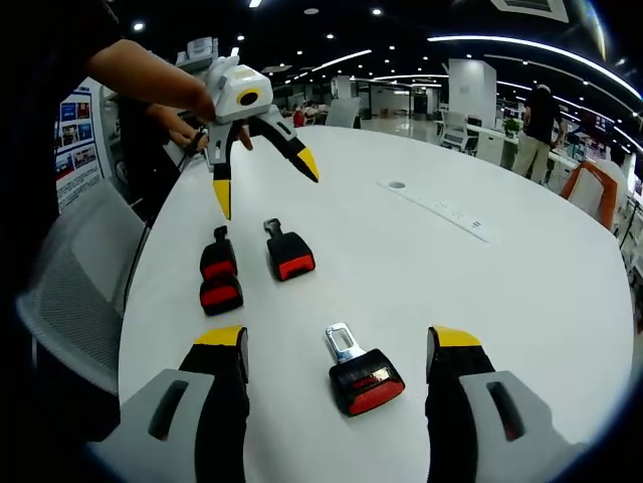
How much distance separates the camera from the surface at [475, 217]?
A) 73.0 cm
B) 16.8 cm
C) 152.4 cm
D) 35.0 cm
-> D
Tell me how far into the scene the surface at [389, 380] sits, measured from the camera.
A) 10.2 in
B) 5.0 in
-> B
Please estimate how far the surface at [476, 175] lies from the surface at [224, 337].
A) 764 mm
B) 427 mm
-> A
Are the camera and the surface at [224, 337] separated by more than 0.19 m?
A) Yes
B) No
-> B
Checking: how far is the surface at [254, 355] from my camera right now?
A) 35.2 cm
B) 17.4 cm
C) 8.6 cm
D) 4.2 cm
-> B
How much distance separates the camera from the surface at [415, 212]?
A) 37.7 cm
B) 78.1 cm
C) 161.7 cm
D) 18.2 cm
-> A
